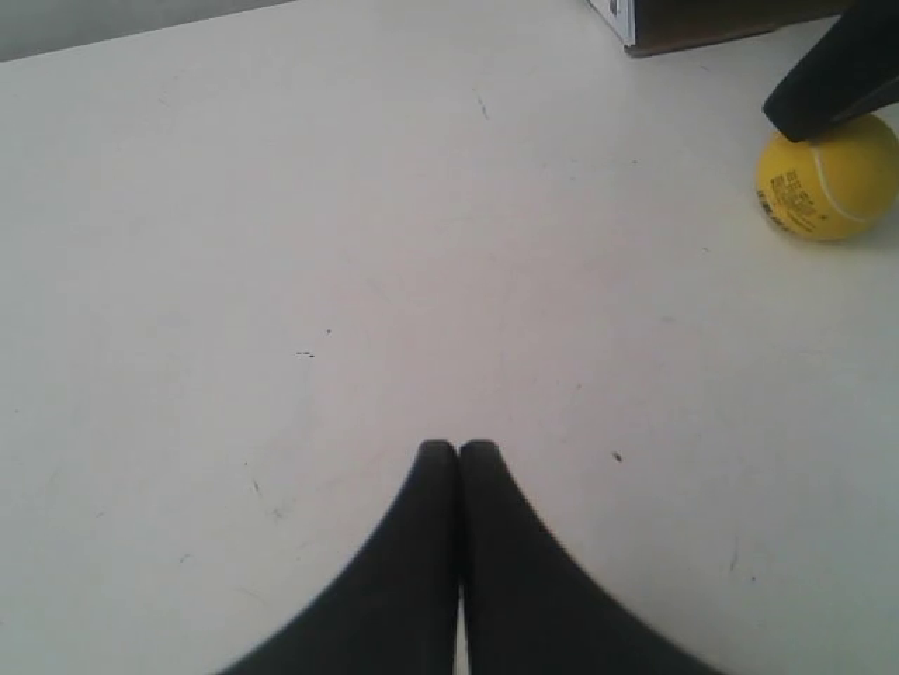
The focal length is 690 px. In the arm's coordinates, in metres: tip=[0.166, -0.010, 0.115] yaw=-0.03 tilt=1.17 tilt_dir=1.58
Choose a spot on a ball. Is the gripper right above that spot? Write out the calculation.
Ball: at (826, 177)
Where the gripper would land: below the picture
Gap right in the picture ~ 0.148 m
Gap up in the picture ~ 0.179 m
Picture right, in the arm's axes = (cos(yaw), sin(yaw)) = (cos(-0.03), sin(-0.03)) = (1.000, -0.030)
Picture up, in the arm's axes = (-sin(yaw), cos(yaw)) = (0.030, 1.000)
Move = gap right * picture right + gap up * picture up = 0.148 * (1.000, -0.030) + 0.179 * (0.030, 1.000) = (0.153, 0.175) m
Goal = tip + move = (0.166, -0.010) + (0.153, 0.175) = (0.319, 0.165) m
Length of the move = sqrt(0.153**2 + 0.175**2) = 0.232 m
Lined up (within 0.02 m)? 0.232 >= 0.02, so no
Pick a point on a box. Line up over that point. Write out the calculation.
Box: at (701, 21)
Where the gripper would land: below the picture
Gap right in the picture ~ 0.154 m
Gap up in the picture ~ 0.385 m
Picture right, in the arm's axes = (cos(yaw), sin(yaw)) = (cos(-0.03), sin(-0.03)) = (1.000, -0.030)
Picture up, in the arm's axes = (-sin(yaw), cos(yaw)) = (0.030, 1.000)
Move = gap right * picture right + gap up * picture up = 0.154 * (1.000, -0.030) + 0.385 * (0.030, 1.000) = (0.166, 0.380) m
Goal = tip + move = (0.166, -0.010) + (0.166, 0.380) = (0.332, 0.370) m
Length of the move = sqrt(0.166**2 + 0.380**2) = 0.415 m
Lined up to begin with (within 0.02 m)? 0.415 >= 0.02, so no
